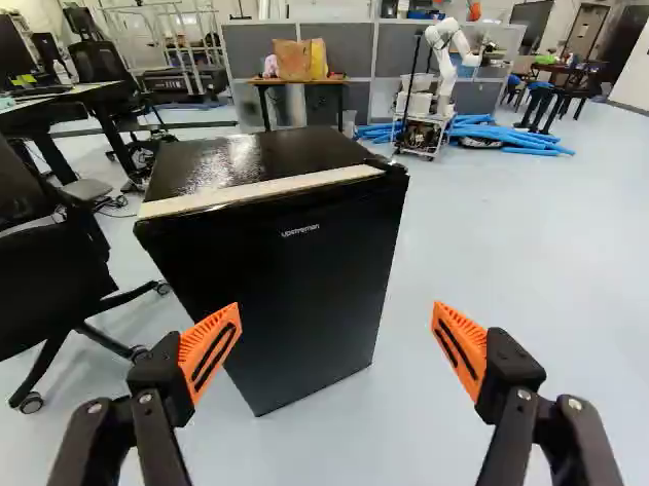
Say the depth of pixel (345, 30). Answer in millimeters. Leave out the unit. 2601
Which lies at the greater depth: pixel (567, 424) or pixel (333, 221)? pixel (333, 221)
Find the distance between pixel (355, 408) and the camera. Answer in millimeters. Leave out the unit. 845
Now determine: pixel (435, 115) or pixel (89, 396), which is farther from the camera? pixel (435, 115)
